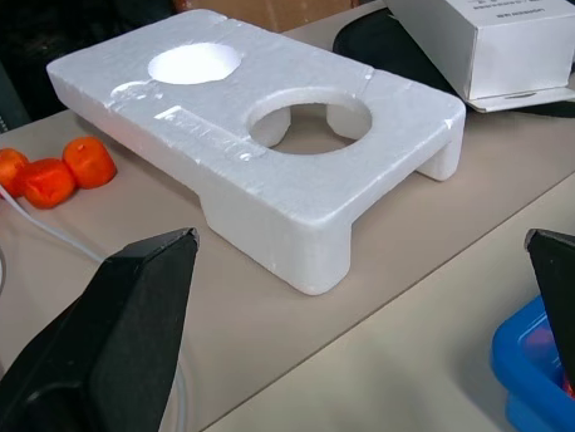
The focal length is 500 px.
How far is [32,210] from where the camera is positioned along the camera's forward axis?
37.0 centimetres

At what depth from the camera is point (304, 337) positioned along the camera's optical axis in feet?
0.879

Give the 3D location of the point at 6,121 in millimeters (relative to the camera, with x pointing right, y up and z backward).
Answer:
(-409, 139, -754)

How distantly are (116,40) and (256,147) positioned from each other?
0.210 metres

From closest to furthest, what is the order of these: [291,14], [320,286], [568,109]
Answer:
[320,286]
[568,109]
[291,14]

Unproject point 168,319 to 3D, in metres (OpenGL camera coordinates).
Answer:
(-0.020, -0.018, -0.086)

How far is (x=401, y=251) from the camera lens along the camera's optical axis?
0.998 feet

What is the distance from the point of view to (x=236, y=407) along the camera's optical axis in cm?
24.5

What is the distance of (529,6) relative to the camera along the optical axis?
1.178 ft

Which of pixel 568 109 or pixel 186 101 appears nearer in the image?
pixel 186 101

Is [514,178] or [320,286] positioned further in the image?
[514,178]

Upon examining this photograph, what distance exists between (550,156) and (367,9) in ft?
1.131

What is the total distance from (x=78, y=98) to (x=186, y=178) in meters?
0.136

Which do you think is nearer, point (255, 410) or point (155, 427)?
point (155, 427)

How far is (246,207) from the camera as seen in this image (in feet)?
0.934

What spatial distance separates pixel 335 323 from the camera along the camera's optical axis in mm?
272

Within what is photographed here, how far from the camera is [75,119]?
46.1cm

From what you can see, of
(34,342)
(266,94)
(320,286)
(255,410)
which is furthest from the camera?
(266,94)

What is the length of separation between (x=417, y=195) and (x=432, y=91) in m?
0.074

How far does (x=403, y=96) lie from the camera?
34.0cm

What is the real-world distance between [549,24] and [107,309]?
382mm

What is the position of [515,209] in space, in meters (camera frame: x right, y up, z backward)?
(0.151, 0.005, -0.321)

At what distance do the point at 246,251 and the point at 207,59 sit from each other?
0.169 metres
